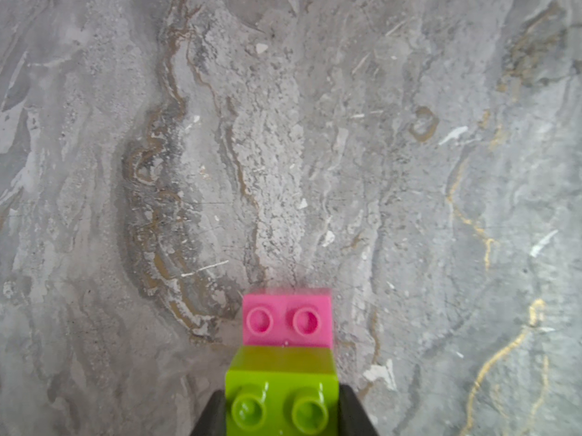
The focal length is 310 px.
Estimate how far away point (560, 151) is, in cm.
12.7
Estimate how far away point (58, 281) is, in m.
0.171
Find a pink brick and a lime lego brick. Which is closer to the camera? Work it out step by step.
Pink brick: pixel (291, 320), depth ≈ 10.3 cm
Lime lego brick: pixel (281, 382), depth ≈ 8.2 cm
Depths: 8.2 < 10.3
Answer: lime lego brick
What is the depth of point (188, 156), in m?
0.160
